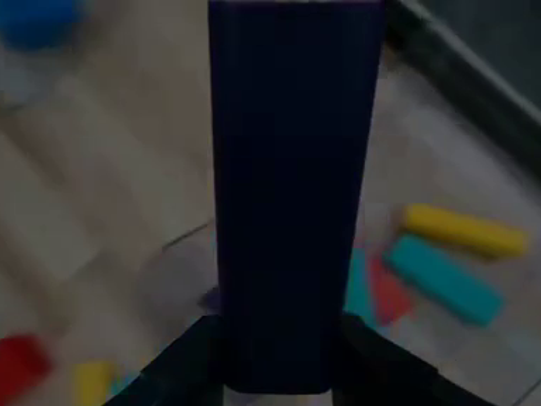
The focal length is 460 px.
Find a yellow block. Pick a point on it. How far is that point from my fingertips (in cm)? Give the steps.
Where the fingertips would meet: at (278, 333), depth: about 10.9 cm
Yellow block: at (493, 240), depth: about 28.3 cm
Ahead = object depth - fingertip depth = 28.3 - 10.9 = 17.4 cm
Right of the fingertips: about 15.1 cm
Down from the fingertips: about -2.8 cm
Total distance = sqrt(ahead^2 + right^2 + down^2) = sqrt(17.4^2 + 15.1^2 + (-2.8)^2) = 23.2 cm
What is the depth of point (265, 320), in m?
0.09
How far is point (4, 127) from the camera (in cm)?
33.6
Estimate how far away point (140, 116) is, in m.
0.33
